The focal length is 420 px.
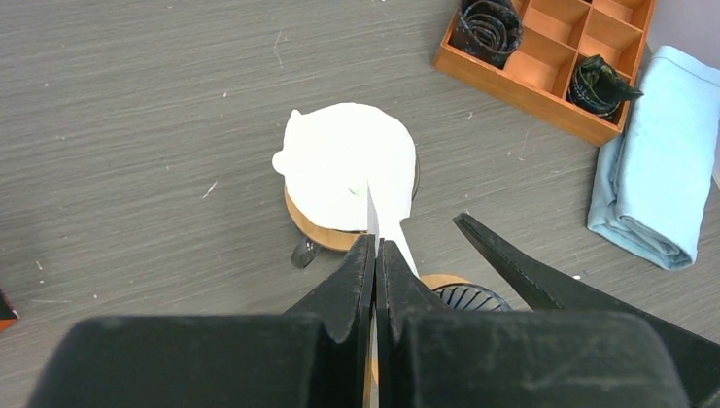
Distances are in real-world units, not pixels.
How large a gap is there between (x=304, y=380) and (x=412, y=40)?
0.597 m

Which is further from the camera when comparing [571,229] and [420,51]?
[420,51]

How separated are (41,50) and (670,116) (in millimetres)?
793

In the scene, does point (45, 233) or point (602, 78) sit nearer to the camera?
point (45, 233)

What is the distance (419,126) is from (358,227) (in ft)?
0.881

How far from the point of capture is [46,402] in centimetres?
3.2

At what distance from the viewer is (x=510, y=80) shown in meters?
0.522

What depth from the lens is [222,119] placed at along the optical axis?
51.6 cm

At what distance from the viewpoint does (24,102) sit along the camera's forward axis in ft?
1.625

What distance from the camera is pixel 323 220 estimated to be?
1.031 ft

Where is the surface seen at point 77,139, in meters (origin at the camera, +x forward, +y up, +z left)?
(0.491, 0.074, 0.323)

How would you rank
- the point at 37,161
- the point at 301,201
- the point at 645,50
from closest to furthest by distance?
the point at 301,201 → the point at 37,161 → the point at 645,50

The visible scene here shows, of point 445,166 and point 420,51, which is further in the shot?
point 420,51

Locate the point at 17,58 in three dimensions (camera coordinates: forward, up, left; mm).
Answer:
(508, 172, 405)

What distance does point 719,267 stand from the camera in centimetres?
53.9

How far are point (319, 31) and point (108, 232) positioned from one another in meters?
0.355

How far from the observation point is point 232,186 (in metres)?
0.496

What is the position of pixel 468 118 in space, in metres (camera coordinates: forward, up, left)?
(0.554, 0.115, -0.146)

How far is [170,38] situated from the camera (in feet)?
1.758

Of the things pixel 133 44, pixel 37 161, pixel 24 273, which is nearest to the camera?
pixel 24 273

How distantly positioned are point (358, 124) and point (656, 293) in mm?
463

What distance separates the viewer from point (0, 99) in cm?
49.3

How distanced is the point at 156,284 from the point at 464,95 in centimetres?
44.1
